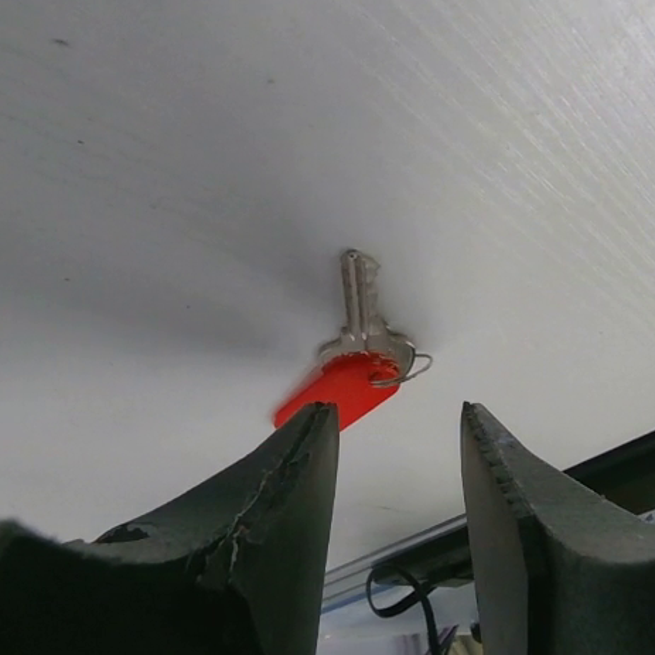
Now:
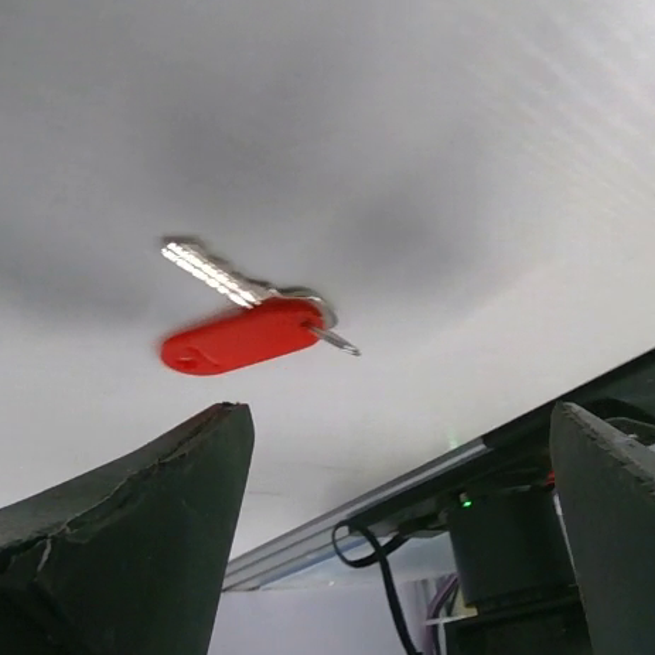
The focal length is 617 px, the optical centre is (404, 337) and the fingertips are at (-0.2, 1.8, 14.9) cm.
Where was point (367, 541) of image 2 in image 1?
[403, 584]
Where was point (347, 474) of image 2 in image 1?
[400, 515]
